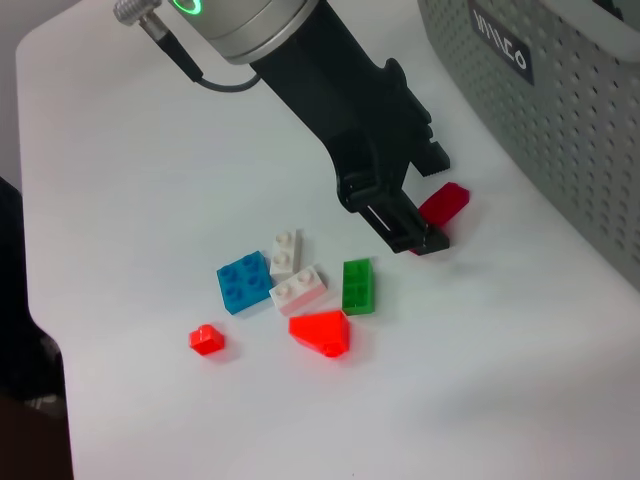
- the surface at x=136, y=411 z-depth: 0.369m
- nearest pick (the surface at x=148, y=107, the surface at x=516, y=191): the surface at x=516, y=191
- straight-line distance the surface at x=148, y=107 to the surface at x=516, y=191: 0.327m
- line length the surface at x=471, y=22 to the surface at x=324, y=398: 0.209m
- camera depth of the surface at x=471, y=22: 0.304m
- camera-to-surface at x=324, y=398 distance: 0.329m
- range to the surface at x=213, y=358: 0.369m
- the surface at x=496, y=463 distance from viewpoint: 0.283m
